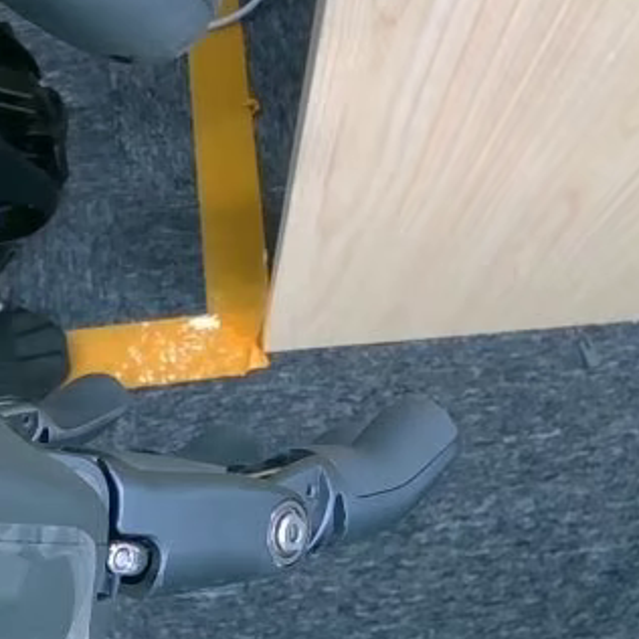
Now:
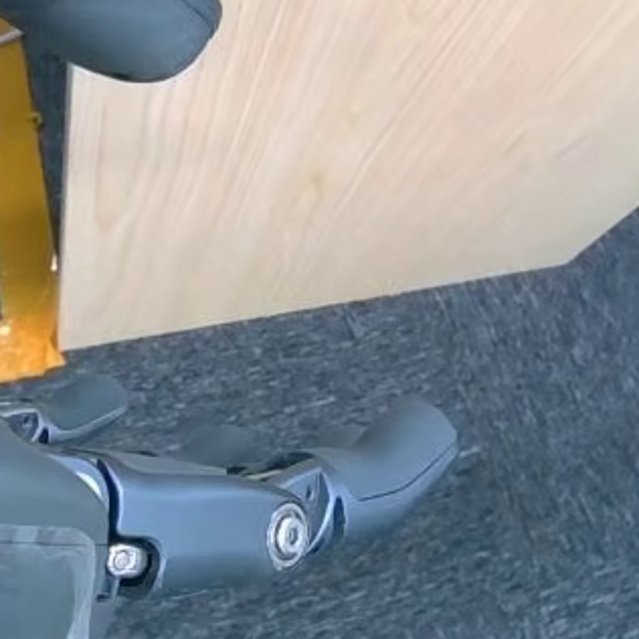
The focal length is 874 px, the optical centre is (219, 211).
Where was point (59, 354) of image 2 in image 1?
[263, 355]
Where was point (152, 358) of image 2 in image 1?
[361, 368]
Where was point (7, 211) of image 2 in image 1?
[218, 201]
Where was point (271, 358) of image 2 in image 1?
[492, 380]
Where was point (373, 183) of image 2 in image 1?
[637, 202]
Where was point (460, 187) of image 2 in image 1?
out of view
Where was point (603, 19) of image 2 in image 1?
out of view
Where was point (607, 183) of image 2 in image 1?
out of view
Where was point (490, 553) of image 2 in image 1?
out of view
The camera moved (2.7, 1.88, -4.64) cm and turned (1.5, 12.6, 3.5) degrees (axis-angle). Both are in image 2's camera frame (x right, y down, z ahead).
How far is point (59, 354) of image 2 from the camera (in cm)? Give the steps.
Same point in image 1: (263, 355)
Lens distortion: small
Without the rotation = (263, 355) rotated by (-1.5, -12.6, -3.5) degrees = (79, 384)
Shift in y = 384 - 354 = 30 px
Pixels from centre = 384 - 211 = 173 px
Depth = (focal length × move down - pixels from centre × move ahead) / shift = (874 × 1.88 - 173 × (-4.64)) / 30 = (1643.12 - (-802.72)) / 30 = 2445.84 / 30 = 81.5 cm
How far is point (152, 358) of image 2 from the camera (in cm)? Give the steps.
Same point in image 1: (361, 368)
Lens distortion: small
Without the rotation = (361, 368) rotated by (-1.5, -12.6, -3.5) degrees = (178, 387)
Shift in y = 387 - 358 = 29 px
Pixels from centre = 387 - 211 = 176 px
Depth = (focal length × move down - pixels from centre × move ahead) / shift = (874 × 1.88 - 176 × (-4.64)) / 29 = (1643.12 - (-816.64)) / 29 = 2459.76 / 29 = 84.8 cm
